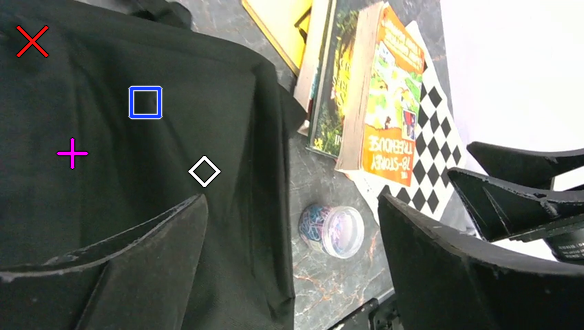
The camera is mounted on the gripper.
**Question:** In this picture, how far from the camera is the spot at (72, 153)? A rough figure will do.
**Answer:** ~7 inches

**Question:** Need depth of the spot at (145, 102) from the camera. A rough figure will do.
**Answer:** ~7 inches

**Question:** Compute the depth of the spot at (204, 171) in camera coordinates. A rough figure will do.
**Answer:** ~8 inches

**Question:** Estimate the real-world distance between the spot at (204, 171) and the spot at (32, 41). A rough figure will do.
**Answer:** ~5 inches

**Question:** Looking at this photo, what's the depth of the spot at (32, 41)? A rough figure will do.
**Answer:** ~7 inches

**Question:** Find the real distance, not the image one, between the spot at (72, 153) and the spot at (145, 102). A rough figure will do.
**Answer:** ~2 inches

